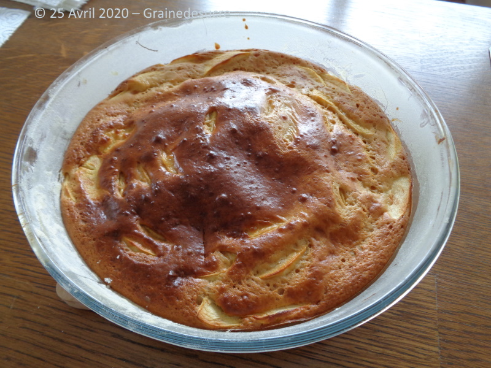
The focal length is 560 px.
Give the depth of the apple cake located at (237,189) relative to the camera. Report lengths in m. Approx. 0.333 meters.
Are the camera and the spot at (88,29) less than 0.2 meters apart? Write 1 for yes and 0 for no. 0
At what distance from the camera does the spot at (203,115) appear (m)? Approx. 0.361 meters.
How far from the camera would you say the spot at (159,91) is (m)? Approx. 0.395 meters.
